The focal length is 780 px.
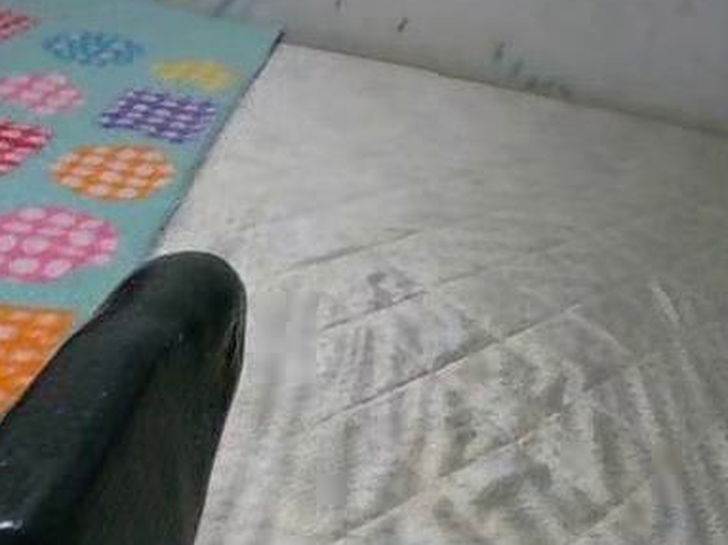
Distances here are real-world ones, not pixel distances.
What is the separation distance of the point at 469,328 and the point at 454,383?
0.279ft

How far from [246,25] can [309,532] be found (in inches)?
40.83

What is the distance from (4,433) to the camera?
0.219 ft

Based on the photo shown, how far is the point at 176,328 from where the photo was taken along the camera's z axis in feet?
0.26

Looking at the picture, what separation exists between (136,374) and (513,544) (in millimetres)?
498

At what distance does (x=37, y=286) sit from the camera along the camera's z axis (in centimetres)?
67.3

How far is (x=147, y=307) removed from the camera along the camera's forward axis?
8.4cm

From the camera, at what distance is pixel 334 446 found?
575 mm

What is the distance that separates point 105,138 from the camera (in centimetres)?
91.8

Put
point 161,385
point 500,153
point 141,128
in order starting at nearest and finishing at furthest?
1. point 161,385
2. point 141,128
3. point 500,153

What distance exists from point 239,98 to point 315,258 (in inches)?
15.69

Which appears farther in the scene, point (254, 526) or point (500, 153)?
point (500, 153)

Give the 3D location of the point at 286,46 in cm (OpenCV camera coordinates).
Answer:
(-12.8, -38.1, 132.2)

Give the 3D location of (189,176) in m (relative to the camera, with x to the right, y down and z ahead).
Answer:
(-0.190, -0.106, 0.878)

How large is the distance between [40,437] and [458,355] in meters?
0.64

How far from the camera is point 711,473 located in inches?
23.83

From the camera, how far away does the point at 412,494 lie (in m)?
0.55

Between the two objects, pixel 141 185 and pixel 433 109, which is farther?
pixel 433 109

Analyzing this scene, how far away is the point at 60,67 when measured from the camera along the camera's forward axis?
3.468ft

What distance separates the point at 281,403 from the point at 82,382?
1.778 feet

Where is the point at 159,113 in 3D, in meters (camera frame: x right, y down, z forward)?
(-0.253, -0.199, 0.996)

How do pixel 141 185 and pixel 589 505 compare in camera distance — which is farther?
pixel 141 185

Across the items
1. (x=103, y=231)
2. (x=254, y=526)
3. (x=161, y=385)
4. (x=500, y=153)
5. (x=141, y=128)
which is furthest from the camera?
(x=500, y=153)
